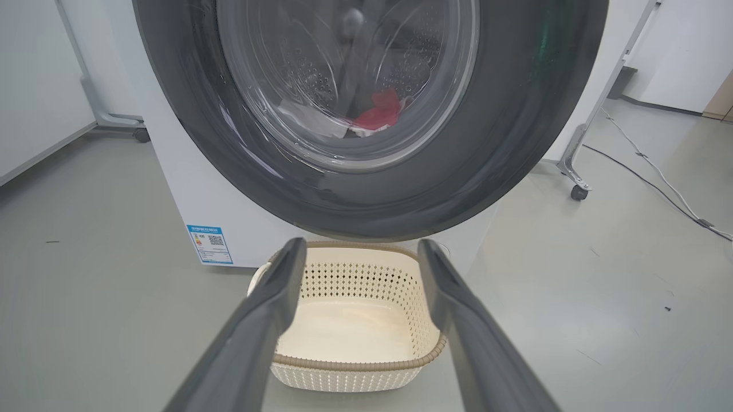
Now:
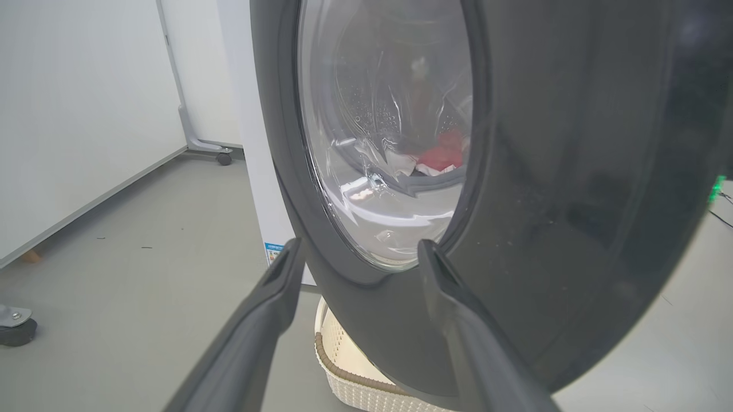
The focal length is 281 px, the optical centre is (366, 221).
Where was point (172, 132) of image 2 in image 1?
[76, 107]
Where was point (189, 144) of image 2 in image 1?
[98, 120]
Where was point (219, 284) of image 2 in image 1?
[142, 276]
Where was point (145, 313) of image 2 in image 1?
[54, 317]
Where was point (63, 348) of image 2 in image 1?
out of view
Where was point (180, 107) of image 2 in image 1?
[83, 78]
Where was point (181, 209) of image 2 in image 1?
[94, 195]
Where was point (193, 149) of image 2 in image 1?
[105, 125]
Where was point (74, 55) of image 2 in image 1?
out of view
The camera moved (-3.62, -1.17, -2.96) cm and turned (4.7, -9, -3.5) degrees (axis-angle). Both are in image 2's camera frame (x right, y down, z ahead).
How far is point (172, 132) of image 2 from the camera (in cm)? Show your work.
In image 1: (76, 107)
Lens distortion: too large to triangulate
Depth by eye: about 111.8 cm
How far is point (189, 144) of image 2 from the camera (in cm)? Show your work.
In image 1: (98, 120)
Lens distortion: too large to triangulate
Depth by eye: about 121.1 cm
